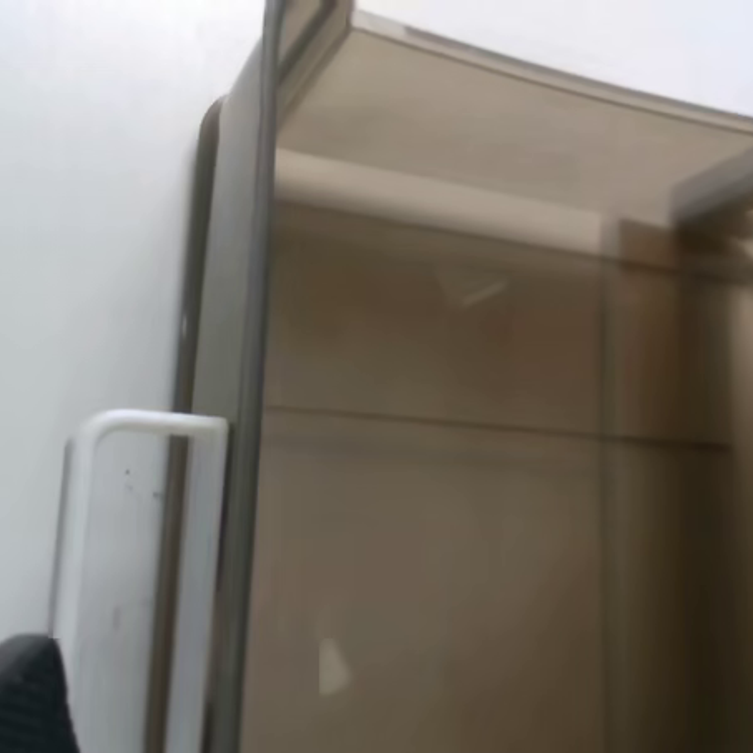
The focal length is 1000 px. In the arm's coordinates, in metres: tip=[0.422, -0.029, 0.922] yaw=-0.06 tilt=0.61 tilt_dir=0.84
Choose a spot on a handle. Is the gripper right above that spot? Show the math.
Handle: at (120, 547)
Spot straight below the gripper: (229, 577)
Gap right in the picture: about -0.015 m
Gap up in the picture: about 0.003 m
Picture right, in the arm's axes = (cos(yaw), sin(yaw)) = (cos(-0.06), sin(-0.06)) = (0.998, -0.060)
Picture up, in the arm's axes = (-sin(yaw), cos(yaw)) = (0.060, 0.998)
Move = gap right * picture right + gap up * picture up = -0.015 * (0.998, -0.060) + 0.003 * (0.060, 0.998) = (-0.015, 0.004) m
Target = tip + move = (0.422, -0.029) + (-0.015, 0.004) = (0.407, -0.025) m
Length of the move = sqrt((-0.015)^2 + 0.004^2) = 0.016 m
Lined up (within 0.02 m)? 0.016 < 0.02, so yes
